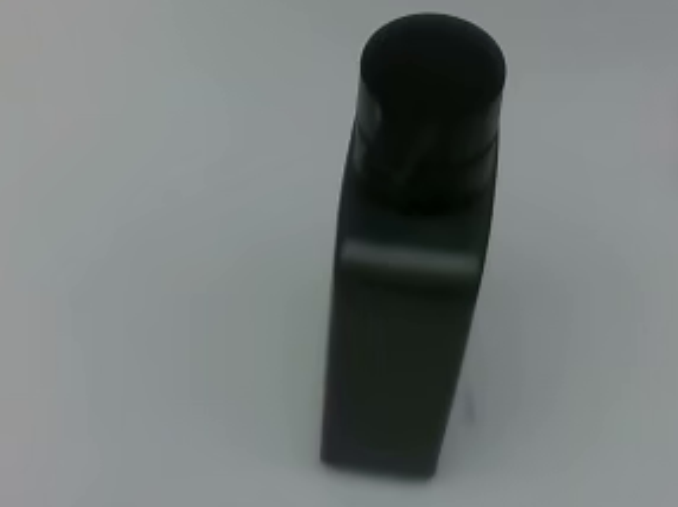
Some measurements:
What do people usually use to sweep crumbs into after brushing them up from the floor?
A dustpan

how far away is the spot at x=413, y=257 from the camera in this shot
Close to 31.7 cm.

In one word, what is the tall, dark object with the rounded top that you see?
Bottle

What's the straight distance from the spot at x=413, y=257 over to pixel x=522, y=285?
Around 13.6 cm, point to point.

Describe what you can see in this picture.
A dark bottle with a round black cap stands alone on a plain pale grey surface, seen from above and slightly blurry.

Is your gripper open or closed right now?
Can't tell, gripper not visible

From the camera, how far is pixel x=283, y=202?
It's 45.9 cm away.

